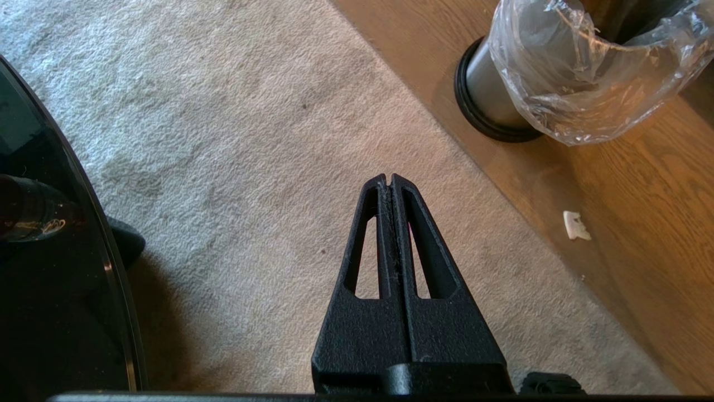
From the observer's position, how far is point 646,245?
27.60 inches

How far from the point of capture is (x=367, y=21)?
2.470ft

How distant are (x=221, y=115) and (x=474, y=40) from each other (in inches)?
21.15

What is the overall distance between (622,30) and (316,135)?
512 mm

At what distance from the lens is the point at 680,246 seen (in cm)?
70.3

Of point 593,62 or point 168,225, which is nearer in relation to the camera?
point 593,62

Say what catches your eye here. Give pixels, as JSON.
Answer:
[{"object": "black base ring", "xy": [481, 121]}]

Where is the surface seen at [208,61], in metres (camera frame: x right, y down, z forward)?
(-0.292, -0.296, 0.726)

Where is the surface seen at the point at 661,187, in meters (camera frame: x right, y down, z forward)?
(0.606, -0.046, 0.717)

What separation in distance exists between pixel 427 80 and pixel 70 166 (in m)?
0.634

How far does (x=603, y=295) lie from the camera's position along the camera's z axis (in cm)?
68.5

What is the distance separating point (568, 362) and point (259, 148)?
0.699 m

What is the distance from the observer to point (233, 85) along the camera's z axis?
0.721 meters

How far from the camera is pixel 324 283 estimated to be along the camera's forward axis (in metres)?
0.676

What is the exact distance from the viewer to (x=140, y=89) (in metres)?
0.713

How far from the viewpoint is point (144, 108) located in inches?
27.87

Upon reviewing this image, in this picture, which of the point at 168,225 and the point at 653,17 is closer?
the point at 653,17

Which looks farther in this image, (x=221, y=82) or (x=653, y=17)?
(x=221, y=82)
